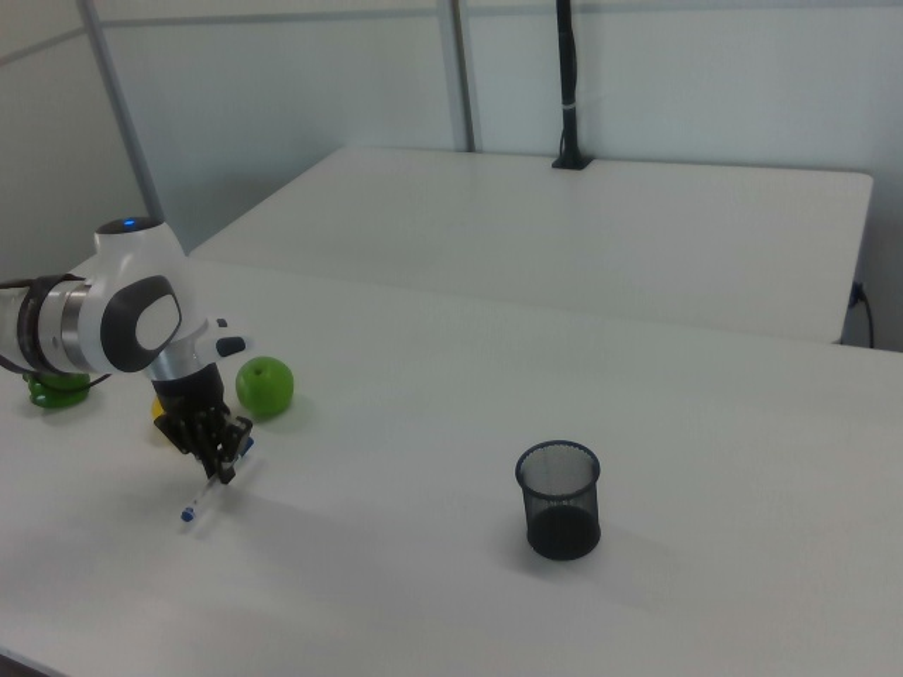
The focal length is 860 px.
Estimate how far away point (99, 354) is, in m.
0.840
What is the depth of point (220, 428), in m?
1.036
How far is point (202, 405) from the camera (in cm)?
100.4
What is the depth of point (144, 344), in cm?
86.0
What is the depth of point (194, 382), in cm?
98.7
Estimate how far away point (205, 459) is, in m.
1.081
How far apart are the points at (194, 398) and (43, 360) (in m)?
0.180
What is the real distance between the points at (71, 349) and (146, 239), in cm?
13.5
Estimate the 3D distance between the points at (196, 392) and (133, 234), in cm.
20.5
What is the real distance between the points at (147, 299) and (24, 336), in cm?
12.5
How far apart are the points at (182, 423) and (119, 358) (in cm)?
20.9
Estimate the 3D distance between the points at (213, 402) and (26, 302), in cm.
24.0
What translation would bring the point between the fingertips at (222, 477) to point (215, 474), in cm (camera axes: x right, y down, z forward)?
-0.9, -0.4, -0.1
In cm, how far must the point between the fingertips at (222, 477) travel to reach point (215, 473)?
1.0
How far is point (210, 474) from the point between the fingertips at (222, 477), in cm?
1.6
